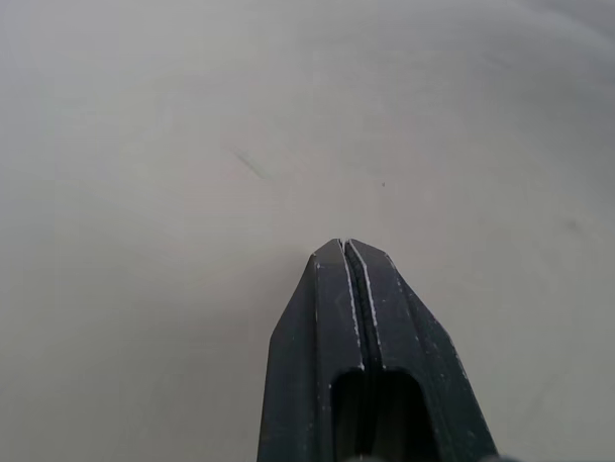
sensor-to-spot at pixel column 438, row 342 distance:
63 millimetres.
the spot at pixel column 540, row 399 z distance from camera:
109 millimetres.
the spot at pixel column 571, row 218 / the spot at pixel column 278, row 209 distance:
115 millimetres.
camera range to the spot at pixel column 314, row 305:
68 millimetres.
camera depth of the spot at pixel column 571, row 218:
154 millimetres.
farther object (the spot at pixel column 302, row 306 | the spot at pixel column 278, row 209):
The spot at pixel column 278, row 209.
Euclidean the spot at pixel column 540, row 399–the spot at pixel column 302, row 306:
84 millimetres.
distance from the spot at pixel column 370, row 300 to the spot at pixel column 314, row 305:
9 millimetres.
